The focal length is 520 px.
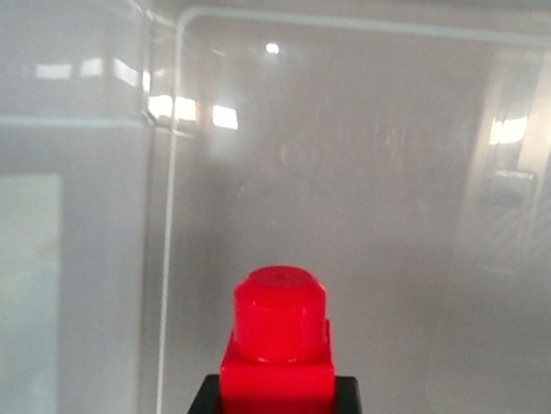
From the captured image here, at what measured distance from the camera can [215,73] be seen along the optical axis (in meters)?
0.261

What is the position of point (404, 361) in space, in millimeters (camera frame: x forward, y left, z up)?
(264, -68, -81)

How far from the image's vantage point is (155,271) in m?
0.279

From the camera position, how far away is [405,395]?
0.874 feet

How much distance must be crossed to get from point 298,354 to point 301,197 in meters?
0.135

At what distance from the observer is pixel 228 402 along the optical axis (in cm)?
13.7

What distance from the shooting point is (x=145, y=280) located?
28.1 cm

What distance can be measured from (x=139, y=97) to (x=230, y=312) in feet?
0.394

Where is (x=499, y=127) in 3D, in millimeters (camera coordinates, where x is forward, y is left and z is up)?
(243, -107, 38)

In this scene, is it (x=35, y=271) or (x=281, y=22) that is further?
(x=35, y=271)

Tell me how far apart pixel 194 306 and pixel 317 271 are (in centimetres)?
6.9

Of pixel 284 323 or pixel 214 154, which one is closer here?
pixel 284 323

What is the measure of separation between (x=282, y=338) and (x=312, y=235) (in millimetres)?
132

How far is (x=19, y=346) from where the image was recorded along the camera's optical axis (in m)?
0.298

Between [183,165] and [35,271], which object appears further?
[35,271]

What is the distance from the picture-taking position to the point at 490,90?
24.1cm

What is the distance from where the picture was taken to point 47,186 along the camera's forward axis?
0.284m

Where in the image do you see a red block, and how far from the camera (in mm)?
(277, 374), 134 mm
